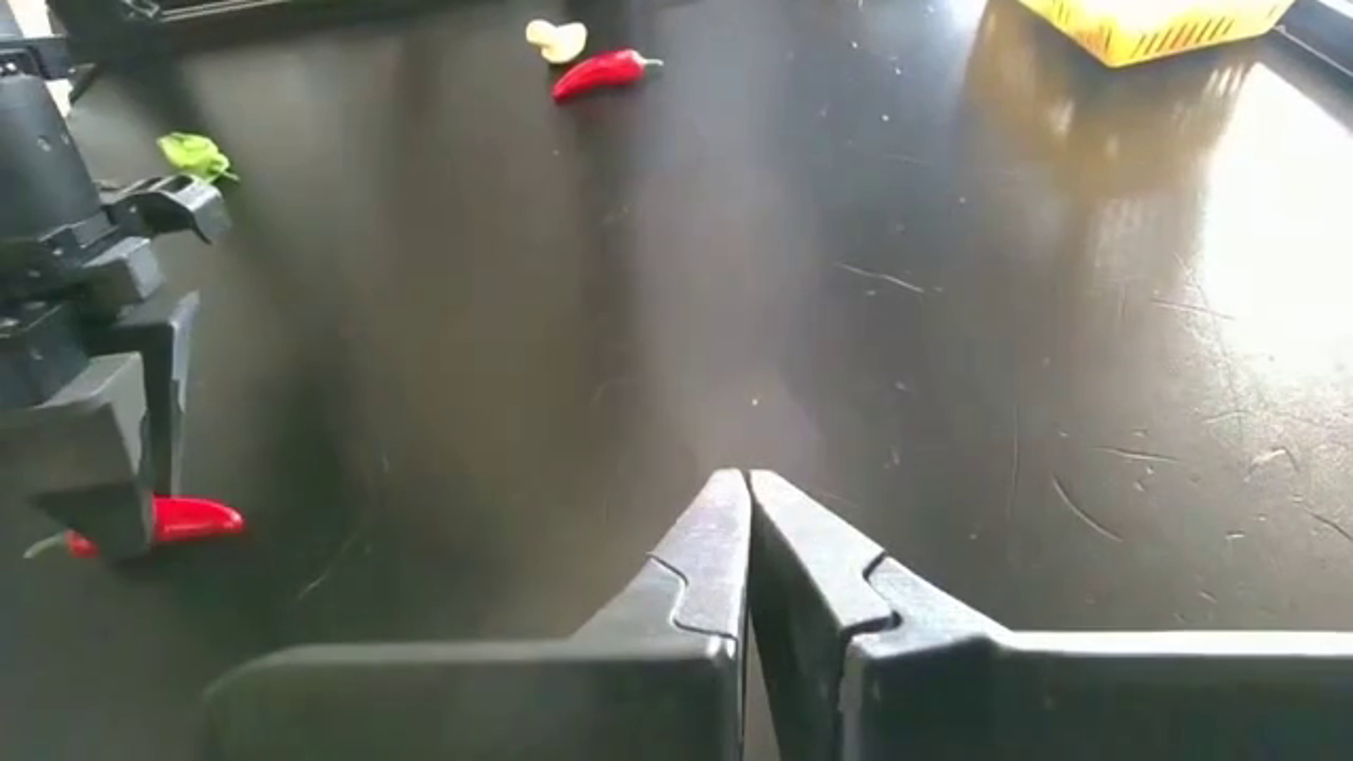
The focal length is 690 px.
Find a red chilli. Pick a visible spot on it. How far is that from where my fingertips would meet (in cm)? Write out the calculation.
Where the fingertips would meet: pixel (756, 497), depth ≈ 10.9 cm
Red chilli: pixel (607, 70), depth ≈ 39.1 cm
Ahead = object depth − fingertip depth = 39.1 − 10.9 = 28.2 cm
Right of the fingertips ≈ -5.8 cm
Down from the fingertips ≈ -19.6 cm
Straight-line distance = √(ahead² + right² + down²) = √(28.2² + (-5.8)² + (-19.6)²) = 34.8 cm
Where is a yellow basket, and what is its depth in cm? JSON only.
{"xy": [1129, 32], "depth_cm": 33.4}
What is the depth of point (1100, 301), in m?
0.26
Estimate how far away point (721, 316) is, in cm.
27.3
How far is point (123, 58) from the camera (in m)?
0.50
